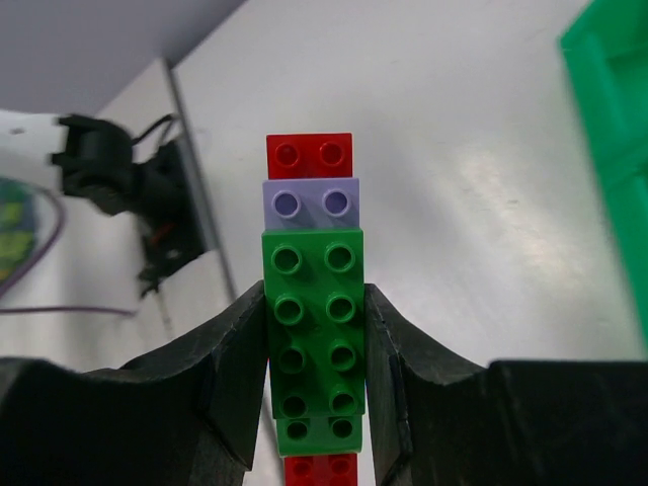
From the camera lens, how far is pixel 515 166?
1.061 ft

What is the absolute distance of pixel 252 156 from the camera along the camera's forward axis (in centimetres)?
47.9

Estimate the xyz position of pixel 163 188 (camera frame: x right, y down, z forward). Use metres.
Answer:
(-0.206, -0.063, 0.484)

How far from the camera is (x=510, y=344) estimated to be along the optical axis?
287 millimetres

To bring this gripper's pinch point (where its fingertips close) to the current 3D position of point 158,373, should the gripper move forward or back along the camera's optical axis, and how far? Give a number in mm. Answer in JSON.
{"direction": "back", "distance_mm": 83}

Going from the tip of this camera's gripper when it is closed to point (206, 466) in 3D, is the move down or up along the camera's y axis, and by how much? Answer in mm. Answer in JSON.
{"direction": "down", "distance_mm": 25}

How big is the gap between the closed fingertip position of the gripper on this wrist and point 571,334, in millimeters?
215

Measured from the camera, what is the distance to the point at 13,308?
2.089 feet

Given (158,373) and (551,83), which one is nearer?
(158,373)

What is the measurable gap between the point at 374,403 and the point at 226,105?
0.515 m

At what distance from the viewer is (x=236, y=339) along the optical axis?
93 mm

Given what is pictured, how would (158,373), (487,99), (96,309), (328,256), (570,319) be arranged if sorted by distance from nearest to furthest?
1. (158,373)
2. (328,256)
3. (570,319)
4. (487,99)
5. (96,309)

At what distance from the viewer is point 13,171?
375 millimetres

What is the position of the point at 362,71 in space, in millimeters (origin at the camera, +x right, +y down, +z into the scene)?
(34, -185, 434)

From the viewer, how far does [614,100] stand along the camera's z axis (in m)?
0.262

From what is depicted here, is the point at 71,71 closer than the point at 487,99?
No

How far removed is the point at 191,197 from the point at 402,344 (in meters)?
0.457

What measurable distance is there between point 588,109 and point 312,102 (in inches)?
11.03

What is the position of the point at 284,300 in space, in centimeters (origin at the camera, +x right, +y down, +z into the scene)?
(-1.5, 1.9, 12.8)

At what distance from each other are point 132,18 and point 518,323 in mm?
676

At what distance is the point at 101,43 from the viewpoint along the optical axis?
0.616 meters

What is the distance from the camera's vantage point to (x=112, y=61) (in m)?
0.643

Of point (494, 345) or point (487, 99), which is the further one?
point (487, 99)

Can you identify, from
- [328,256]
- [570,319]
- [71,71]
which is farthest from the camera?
[71,71]

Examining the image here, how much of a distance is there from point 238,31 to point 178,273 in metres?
0.359

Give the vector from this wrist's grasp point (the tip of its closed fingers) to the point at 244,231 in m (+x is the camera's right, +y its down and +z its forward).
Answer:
(-0.093, -0.029, 0.299)

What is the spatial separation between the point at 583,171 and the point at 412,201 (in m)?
0.134
